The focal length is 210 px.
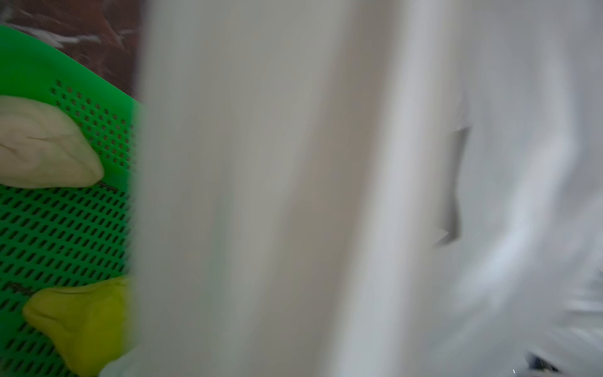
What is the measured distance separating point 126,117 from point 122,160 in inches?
2.40

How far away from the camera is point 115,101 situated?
20.1 cm

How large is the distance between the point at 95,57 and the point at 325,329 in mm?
412

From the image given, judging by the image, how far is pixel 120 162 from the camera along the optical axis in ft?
0.808

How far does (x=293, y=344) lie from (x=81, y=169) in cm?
25.4

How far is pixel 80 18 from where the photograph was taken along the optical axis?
290 millimetres

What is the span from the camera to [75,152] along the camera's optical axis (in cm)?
20.4

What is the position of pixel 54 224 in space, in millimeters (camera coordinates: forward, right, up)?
(208, -242, -34)

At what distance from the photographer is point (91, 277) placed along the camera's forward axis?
0.213 meters

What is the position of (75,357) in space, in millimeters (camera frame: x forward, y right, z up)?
(160, -171, -121)

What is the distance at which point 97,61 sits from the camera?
285 millimetres

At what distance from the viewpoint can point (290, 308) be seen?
111 mm

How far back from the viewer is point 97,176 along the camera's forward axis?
0.224 m

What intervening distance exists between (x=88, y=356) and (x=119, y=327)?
2.2 centimetres

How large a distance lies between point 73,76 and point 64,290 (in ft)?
0.576

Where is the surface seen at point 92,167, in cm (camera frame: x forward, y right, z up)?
(21.9, -21.5, 1.9)

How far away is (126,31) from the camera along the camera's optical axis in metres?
0.326
